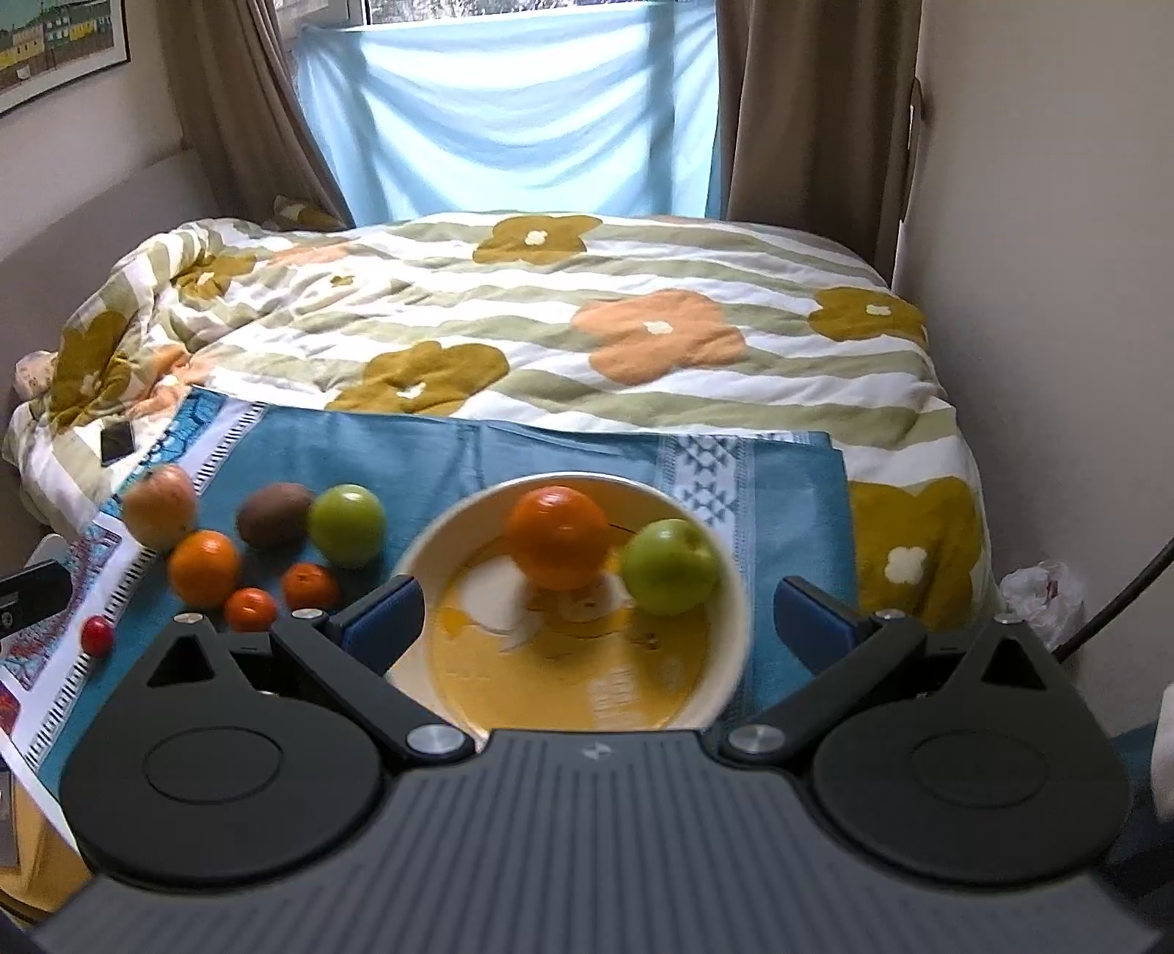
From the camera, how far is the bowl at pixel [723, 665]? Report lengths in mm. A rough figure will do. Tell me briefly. Roughly 264 millimeters.
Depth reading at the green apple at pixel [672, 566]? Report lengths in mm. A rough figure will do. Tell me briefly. It's roughly 289 millimeters from the lens.
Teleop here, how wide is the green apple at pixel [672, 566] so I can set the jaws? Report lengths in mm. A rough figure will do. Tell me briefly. Roughly 54 millimeters.
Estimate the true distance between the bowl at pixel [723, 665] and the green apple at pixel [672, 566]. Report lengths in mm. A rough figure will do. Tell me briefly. That's roughly 61 millimeters.
